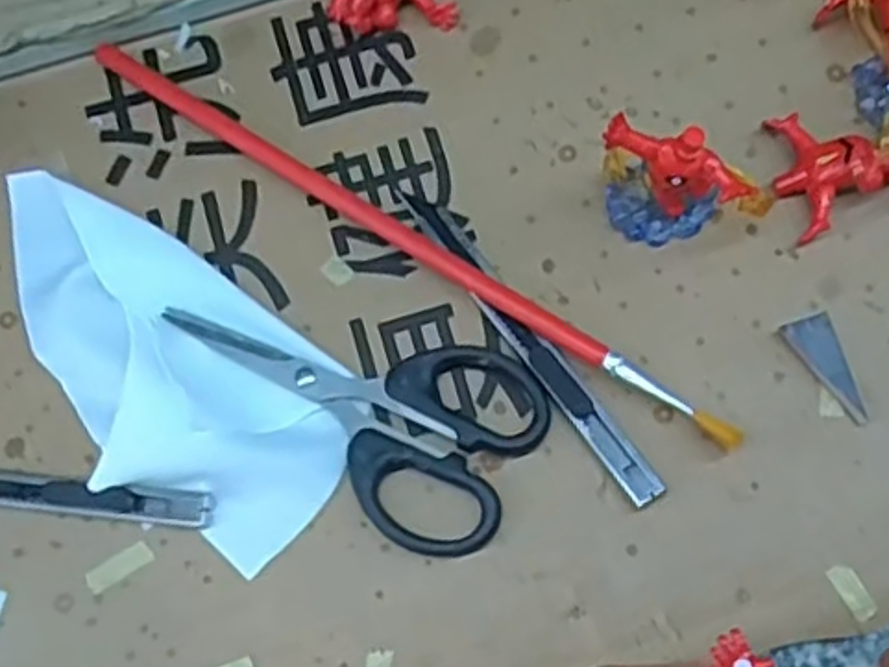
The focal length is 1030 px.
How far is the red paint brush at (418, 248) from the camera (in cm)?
34.5
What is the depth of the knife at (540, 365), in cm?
33.7
